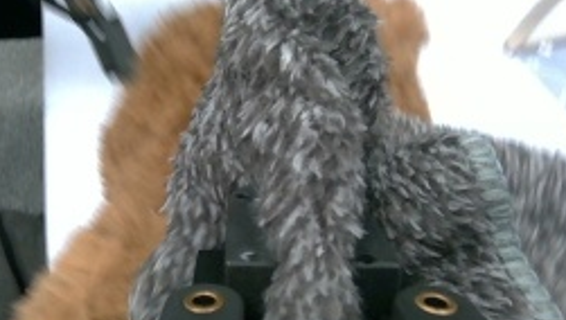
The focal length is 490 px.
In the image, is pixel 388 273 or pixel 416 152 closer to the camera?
pixel 388 273

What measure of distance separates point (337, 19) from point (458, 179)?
4.2 cm

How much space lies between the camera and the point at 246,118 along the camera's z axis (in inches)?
3.75

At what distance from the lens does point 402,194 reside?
0.344 ft

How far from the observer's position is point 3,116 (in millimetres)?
1320

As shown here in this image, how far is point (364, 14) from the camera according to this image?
105 mm

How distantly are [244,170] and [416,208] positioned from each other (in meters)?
0.04

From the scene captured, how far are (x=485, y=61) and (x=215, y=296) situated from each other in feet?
1.02

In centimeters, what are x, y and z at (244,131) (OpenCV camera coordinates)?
(-0.8, -0.5, 9.5)

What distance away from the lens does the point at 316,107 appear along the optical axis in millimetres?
89

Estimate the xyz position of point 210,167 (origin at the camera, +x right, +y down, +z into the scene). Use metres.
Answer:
(-0.015, 0.002, 0.103)

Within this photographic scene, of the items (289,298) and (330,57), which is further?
(330,57)

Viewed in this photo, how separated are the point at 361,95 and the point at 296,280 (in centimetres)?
5.0

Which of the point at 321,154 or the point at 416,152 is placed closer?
the point at 321,154

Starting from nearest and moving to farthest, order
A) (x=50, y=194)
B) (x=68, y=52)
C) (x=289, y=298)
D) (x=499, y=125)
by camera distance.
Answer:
(x=289, y=298), (x=50, y=194), (x=499, y=125), (x=68, y=52)

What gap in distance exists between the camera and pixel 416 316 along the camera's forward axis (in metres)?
0.07

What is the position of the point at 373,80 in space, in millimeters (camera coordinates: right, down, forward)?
(19, -17, 109)

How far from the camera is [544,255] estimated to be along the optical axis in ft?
0.42

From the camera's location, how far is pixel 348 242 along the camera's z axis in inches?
3.12

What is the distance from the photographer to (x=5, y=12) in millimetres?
1193

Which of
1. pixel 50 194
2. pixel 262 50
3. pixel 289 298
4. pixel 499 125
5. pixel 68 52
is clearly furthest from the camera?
pixel 68 52

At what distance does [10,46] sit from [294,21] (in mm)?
1729
